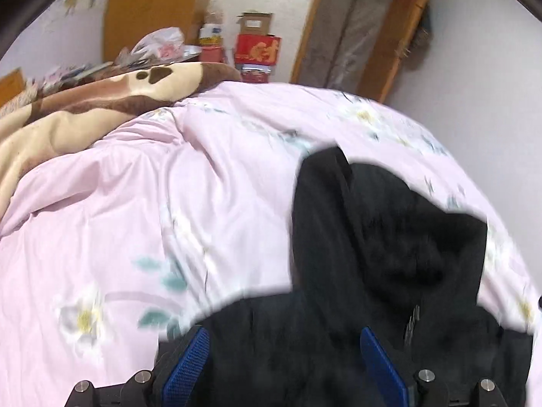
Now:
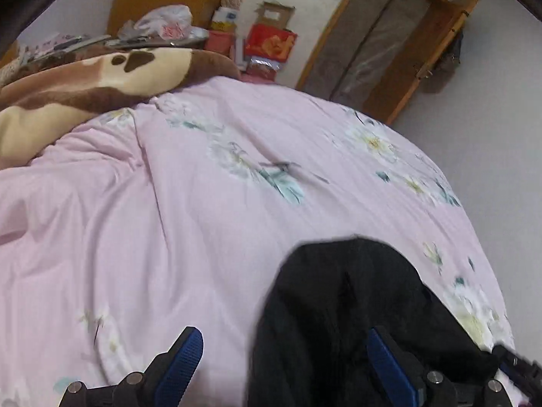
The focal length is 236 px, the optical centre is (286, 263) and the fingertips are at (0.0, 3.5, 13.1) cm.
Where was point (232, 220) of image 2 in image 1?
[264, 158]
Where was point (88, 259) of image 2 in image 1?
[162, 188]
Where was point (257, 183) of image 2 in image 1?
[276, 140]
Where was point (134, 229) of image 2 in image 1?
[194, 170]
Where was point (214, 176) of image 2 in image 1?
[245, 136]
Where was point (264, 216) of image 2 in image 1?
[286, 155]
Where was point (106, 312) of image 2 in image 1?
[179, 215]
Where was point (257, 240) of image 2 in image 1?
[285, 168]
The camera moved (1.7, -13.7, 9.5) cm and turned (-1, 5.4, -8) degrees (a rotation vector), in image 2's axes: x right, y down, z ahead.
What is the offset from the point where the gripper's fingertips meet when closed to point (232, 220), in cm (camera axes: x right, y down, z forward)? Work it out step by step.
Same point in image 1: (264, 158)
Lens distortion: too large to triangulate
Estimated depth ~ 26.4 cm
Right of the camera ~ -6.2 cm
Down from the camera ~ -4.9 cm
Offset = (right, down, depth) - fingertips = (-6.2, -4.9, 26.4) - (0.0, 3.5, 13.1) = (-6.2, -8.4, 13.3) cm
Between the fingers? no
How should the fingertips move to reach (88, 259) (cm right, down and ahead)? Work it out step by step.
Same point in image 1: (162, 188)
Lens distortion: too large to triangulate
Estimated depth ~ 18.4 cm
Right of the camera ~ -20.9 cm
Down from the camera ~ -0.4 cm
Offset = (right, down, depth) - fingertips = (-20.9, -0.4, 18.4) - (0.0, 3.5, 13.1) = (-20.9, -3.9, 5.3) cm
Between the fingers? no
